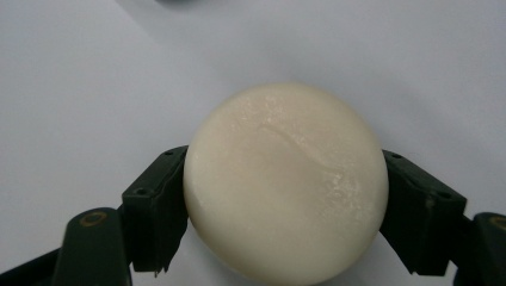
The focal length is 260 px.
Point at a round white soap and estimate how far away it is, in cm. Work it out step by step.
Position in the image: (287, 180)
Edge pixels: (184, 184), (387, 184)
Apparent size = 387 - 184 = 203 px
Physical size ~ 5.9 cm
Distance = focal length * physical size / apparent size = 260 * 5.9 / 203 = 7.6 cm
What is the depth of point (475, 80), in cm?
12.9
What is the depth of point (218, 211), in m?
0.07
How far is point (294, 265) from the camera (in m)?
0.07
